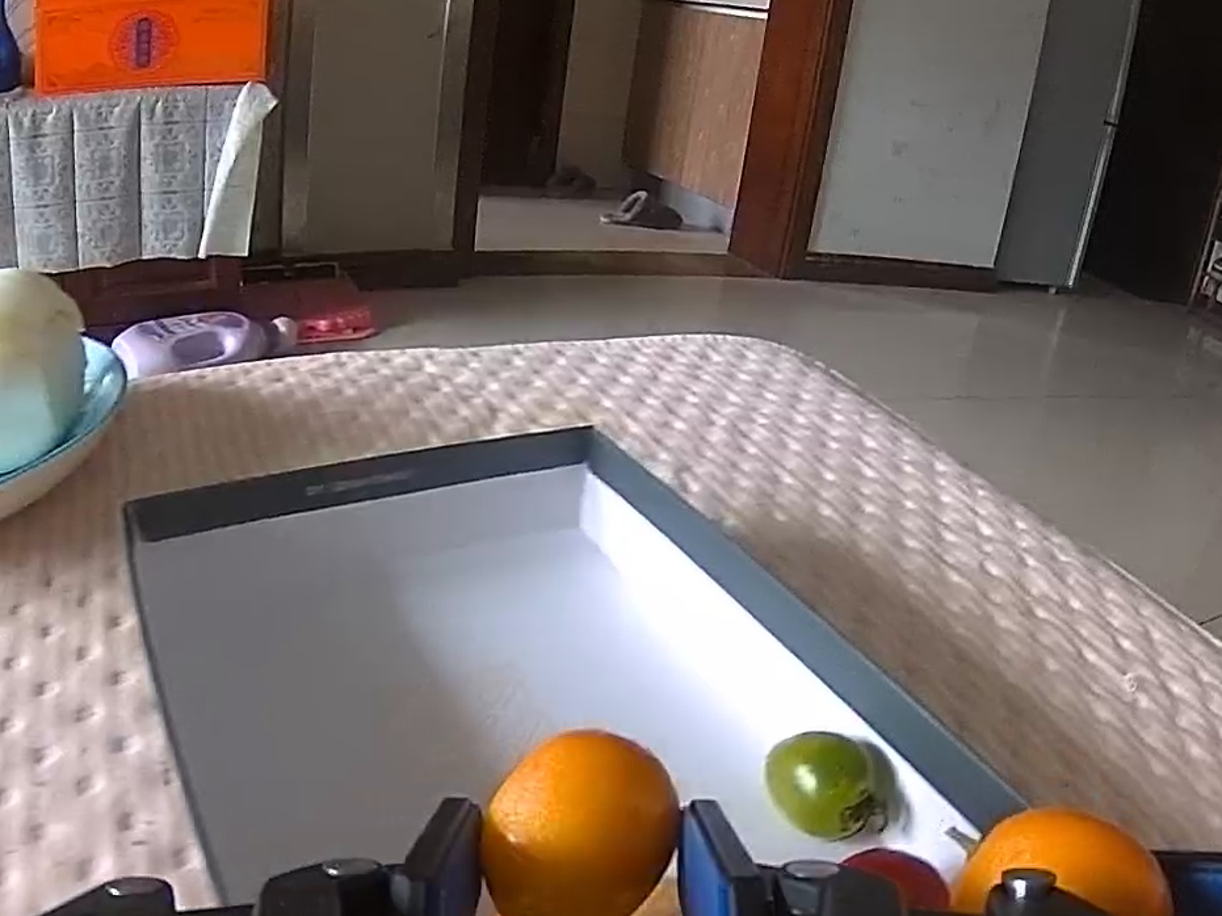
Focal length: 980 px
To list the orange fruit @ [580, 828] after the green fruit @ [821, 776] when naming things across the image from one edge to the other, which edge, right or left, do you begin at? Right
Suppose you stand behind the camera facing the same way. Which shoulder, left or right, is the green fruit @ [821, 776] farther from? Left
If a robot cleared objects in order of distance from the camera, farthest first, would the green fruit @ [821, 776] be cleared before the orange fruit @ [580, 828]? Yes
